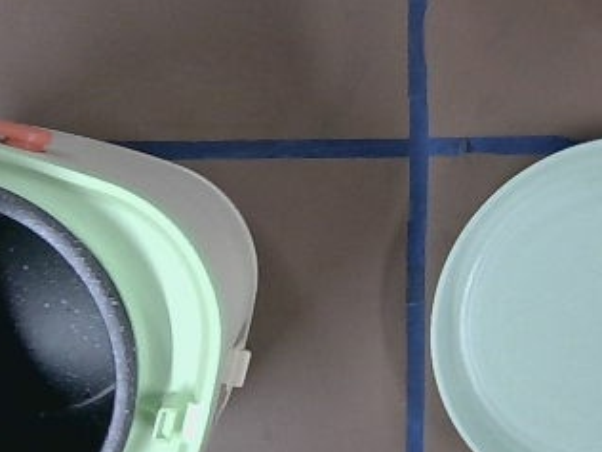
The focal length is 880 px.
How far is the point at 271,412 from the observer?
498mm

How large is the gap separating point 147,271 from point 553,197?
231 mm

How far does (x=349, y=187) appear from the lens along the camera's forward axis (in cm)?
47.6

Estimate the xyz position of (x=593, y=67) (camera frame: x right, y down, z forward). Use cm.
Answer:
(15.2, -8.2, 45.3)

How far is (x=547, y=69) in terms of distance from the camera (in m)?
0.456

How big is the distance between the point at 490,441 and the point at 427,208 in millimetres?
131

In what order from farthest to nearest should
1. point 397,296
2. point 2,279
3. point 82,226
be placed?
1. point 397,296
2. point 2,279
3. point 82,226

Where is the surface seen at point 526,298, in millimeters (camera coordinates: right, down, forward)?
(120, 39, 463)

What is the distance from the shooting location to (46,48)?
1.577 feet

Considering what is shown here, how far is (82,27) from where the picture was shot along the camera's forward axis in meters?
0.477

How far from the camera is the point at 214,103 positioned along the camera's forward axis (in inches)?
18.75

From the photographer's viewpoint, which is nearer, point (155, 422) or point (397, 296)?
point (155, 422)

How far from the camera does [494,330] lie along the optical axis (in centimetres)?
46.6

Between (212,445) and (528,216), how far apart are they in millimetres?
219

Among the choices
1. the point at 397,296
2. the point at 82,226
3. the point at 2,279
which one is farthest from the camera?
the point at 397,296

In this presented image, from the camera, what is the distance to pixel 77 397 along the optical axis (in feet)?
1.451

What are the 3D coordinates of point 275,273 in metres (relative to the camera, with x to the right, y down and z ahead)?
(-0.014, 0.026, 0.486)

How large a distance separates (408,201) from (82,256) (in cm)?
21.3

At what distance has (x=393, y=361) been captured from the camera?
48.7 cm

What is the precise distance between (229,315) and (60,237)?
0.076 metres

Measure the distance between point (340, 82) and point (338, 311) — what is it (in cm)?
12.4

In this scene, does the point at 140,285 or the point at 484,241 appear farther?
the point at 484,241

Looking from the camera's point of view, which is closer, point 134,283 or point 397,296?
point 134,283
